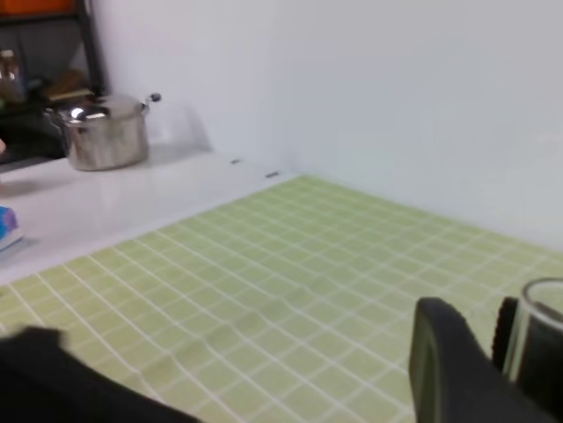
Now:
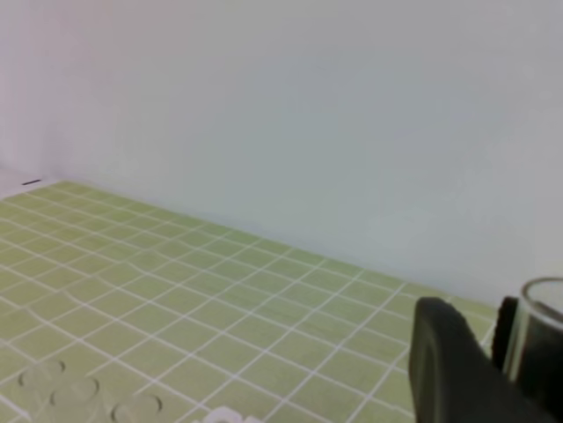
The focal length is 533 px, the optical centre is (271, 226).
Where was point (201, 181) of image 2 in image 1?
[431, 180]
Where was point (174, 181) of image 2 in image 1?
[405, 179]
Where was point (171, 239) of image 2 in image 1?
[409, 228]
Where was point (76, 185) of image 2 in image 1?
[313, 178]
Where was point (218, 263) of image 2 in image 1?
[456, 250]
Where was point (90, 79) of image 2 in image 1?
[336, 95]
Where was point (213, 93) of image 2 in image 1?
[453, 111]
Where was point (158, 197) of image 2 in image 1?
[388, 192]
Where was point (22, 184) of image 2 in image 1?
[266, 176]
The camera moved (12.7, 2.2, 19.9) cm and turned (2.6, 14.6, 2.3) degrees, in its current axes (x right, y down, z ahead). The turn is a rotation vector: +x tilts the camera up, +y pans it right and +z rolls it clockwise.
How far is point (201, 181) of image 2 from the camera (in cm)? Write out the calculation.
Match in image 1: (431, 180)
Lens distortion: small
With the camera's turn undone = (431, 180) rotated by (-2.6, -14.6, -2.3) degrees = (289, 202)
Disparity in x = 289 - 201 = 88 px
Pixels from centre = 289 - 271 = 18 px
Depth = (focal length * move right - pixels from centre * move ahead) / disparity = (533 * 12.7 - 18 * 19.9) / 88 = (6769.1 - 358.2) / 88 = 6410.9 / 88 = 72.9 cm
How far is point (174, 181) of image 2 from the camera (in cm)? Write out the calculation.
Match in image 1: (405, 179)
Lens distortion: small
With the camera's turn undone = (405, 179) rotated by (-2.6, -14.6, -2.3) degrees = (265, 202)
Disparity in x = 265 - 174 = 91 px
Pixels from centre = 265 - 271 = -6 px
Depth = (focal length * move right - pixels from centre * move ahead) / disparity = (533 * 12.7 - (-6) * 19.9) / 91 = (6769.1 - (-119.4)) / 91 = 6888.5 / 91 = 75.7 cm
